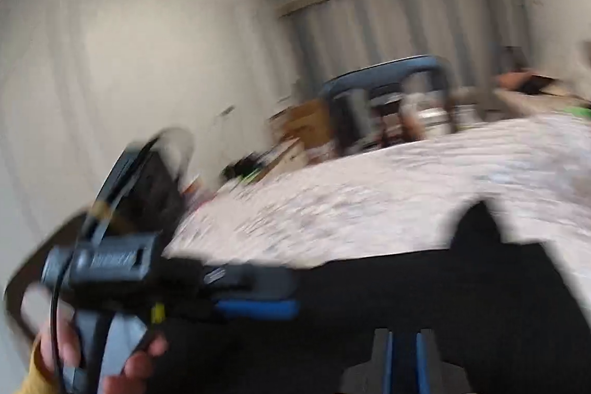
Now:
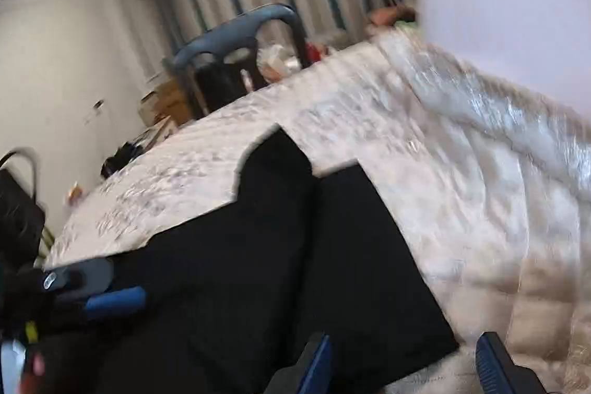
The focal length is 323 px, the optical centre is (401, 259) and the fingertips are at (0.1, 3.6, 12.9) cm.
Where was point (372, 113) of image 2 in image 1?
[550, 195]
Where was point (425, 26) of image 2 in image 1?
out of view
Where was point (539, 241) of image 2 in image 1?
out of view
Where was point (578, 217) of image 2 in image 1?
out of view
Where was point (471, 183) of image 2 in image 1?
out of view
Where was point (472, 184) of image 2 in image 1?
out of view
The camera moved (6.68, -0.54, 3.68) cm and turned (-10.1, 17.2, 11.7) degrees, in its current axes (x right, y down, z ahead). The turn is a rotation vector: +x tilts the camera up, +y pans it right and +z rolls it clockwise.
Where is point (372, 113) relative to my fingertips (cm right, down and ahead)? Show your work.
In image 1: (550, 195)
Lens distortion: too large to triangulate
Depth ≈ 29.3 cm
Right of the camera ≈ -2.8 cm
Down from the camera ≈ -14.4 cm
From the fingertips = (right, down, depth) − fingertips = (-2.8, -14.4, 29.3) − (0.1, 3.6, 12.9) = (-2.9, -18.0, 16.4) cm
Between the fingers? no
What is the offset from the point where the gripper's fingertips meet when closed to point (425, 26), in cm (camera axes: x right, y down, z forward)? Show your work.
In image 1: out of view, so can't triangulate
Depth ≈ 17.1 cm
Right of the camera ≈ 1.6 cm
Down from the camera ≈ -15.4 cm
From the fingertips = (right, down, depth) − fingertips = (1.6, -15.4, 17.1) − (0.1, 3.6, 12.9) = (1.5, -19.0, 4.2) cm
Between the fingers? no
